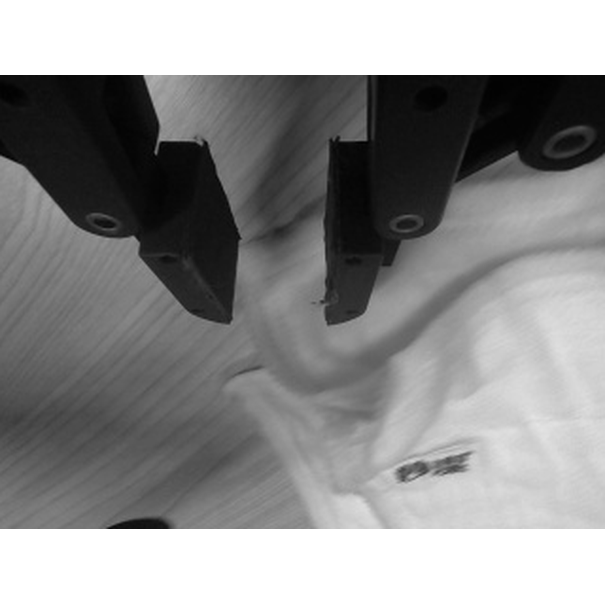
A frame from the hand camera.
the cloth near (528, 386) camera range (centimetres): 10.3
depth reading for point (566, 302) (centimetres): 9.2
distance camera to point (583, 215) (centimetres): 9.1
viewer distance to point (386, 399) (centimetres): 9.1
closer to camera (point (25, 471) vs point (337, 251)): point (337, 251)
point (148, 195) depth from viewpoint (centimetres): 7.3
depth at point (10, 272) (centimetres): 13.5
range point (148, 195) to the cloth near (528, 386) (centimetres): 9.9
